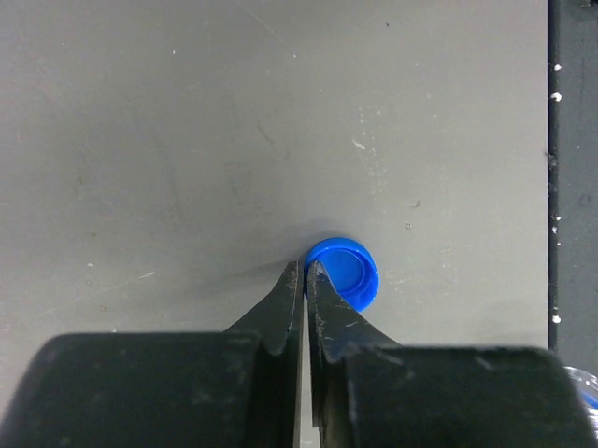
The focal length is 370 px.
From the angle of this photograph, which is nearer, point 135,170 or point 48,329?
point 135,170

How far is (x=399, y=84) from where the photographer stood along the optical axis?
0.131 metres

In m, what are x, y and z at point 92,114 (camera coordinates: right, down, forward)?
(-0.075, -0.039, 0.129)

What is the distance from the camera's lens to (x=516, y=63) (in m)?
0.131

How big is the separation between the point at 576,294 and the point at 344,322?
5.51 inches

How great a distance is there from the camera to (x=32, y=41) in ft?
0.393

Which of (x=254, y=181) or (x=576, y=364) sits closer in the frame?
(x=254, y=181)

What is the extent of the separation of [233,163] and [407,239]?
0.254 feet

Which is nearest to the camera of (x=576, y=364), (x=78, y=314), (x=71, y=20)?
(x=71, y=20)

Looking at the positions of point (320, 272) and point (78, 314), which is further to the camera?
point (78, 314)

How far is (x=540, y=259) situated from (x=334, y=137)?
107 millimetres

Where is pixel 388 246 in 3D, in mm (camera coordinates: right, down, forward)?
(35, 9, 153)

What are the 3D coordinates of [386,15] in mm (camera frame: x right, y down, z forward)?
(28, -71, 123)

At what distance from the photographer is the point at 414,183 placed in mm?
144

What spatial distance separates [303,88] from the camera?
5.12 inches

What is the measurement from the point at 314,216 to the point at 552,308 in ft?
0.398

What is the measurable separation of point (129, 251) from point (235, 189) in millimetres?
51

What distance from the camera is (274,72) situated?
0.128m

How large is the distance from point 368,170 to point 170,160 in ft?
0.246

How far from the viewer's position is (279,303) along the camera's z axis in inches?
4.05

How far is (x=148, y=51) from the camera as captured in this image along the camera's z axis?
4.84 inches

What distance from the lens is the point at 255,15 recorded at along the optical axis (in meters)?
0.121

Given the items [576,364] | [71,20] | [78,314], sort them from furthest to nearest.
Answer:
[576,364] → [78,314] → [71,20]
